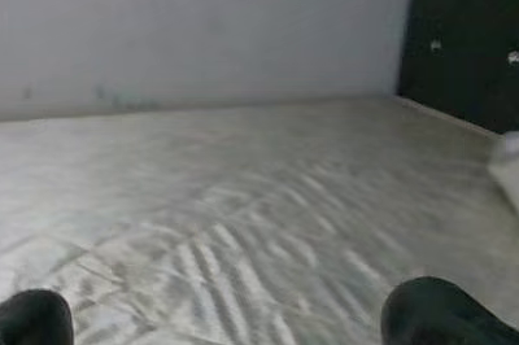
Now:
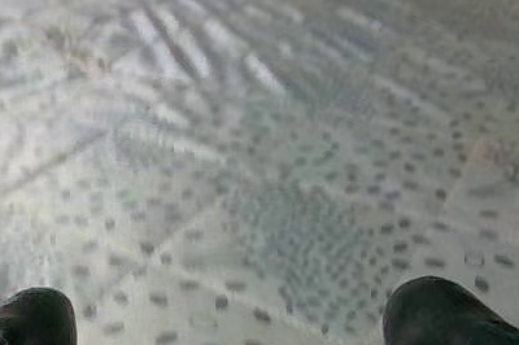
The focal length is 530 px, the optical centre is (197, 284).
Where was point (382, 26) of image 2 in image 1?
[380, 276]
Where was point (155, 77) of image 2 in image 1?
[205, 339]
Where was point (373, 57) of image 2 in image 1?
[371, 318]
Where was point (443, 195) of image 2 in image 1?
out of view
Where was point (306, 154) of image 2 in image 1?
out of view
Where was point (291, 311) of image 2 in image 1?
out of view
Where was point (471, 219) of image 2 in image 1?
out of view
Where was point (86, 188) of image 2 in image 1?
out of view
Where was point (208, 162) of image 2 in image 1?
out of view
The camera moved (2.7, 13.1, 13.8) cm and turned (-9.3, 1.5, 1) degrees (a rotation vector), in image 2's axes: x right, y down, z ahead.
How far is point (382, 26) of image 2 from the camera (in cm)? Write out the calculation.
Match in image 1: (380, 276)
Lens distortion: small
Without the rotation = (380, 276) rotated by (9.3, -1.5, -1) degrees = (366, 186)
Disparity in y = 186 - 26 = 160 px
Pixels from centre = 186 - 284 = -98 px
Depth = (focal length * move down - pixels from centre * move ahead) / disparity = (530 * 13.1 - (-98) * 13.8) / 160 = (6943 - (-1352.4)) / 160 = 8295.4 / 160 = 51.8 cm
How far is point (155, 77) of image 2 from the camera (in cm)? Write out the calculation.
Match in image 1: (205, 339)
Lens distortion: small
Without the rotation = (205, 339) rotated by (9.3, -1.5, -1) degrees = (191, 253)
Disparity in y = 253 - 77 = 176 px
Pixels from centre = 253 - 284 = -31 px
Depth = (focal length * move down - pixels from centre * move ahead) / disparity = (530 * 13.1 - (-31) * 13.8) / 176 = (6943 - (-427.8)) / 176 = 7370.8 / 176 = 41.9 cm
